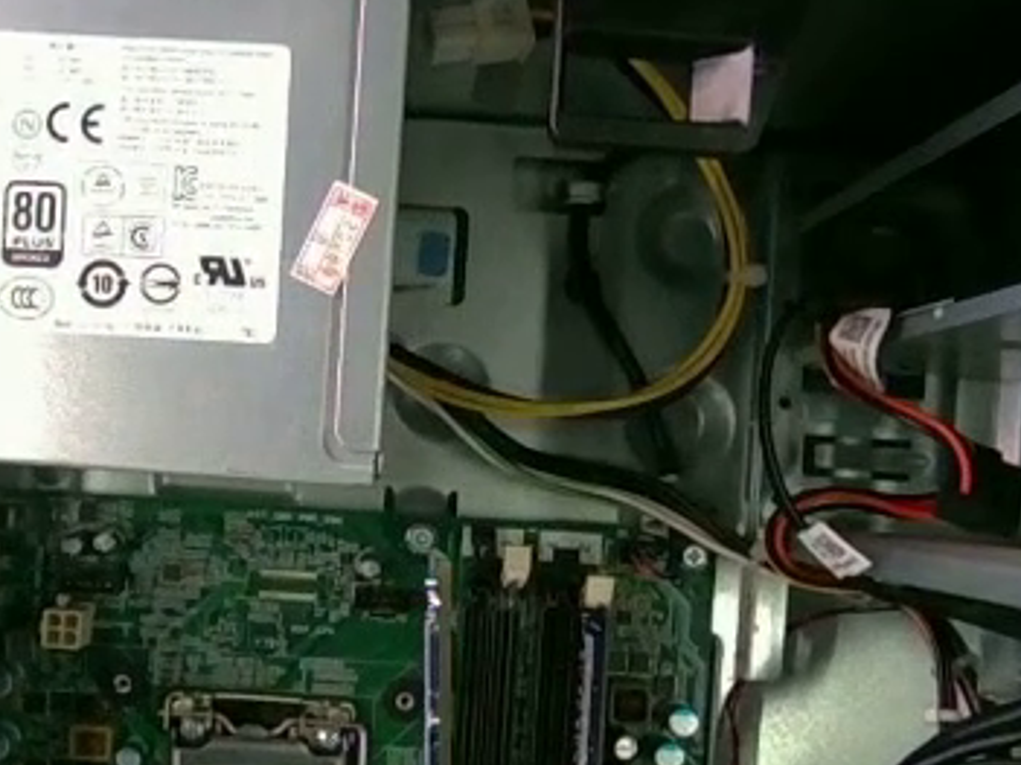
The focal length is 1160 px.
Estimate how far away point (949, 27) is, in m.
0.193
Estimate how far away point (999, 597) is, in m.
0.191
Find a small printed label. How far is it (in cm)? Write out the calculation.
Location: (344, 222)
Endpoints: (311, 286), (357, 191)
Span in the image = sqrt((357 - 311)**2 + (286 - 191)**2) = 106 px
Real span ~ 1.5 cm
Distance = focal length * real span / span in the image = 1160 * 1.5 / 106 = 16.4 cm
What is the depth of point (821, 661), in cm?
32.1
